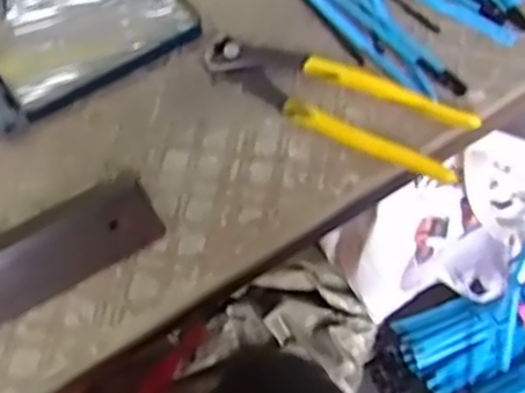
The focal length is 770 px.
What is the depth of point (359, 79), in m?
0.457
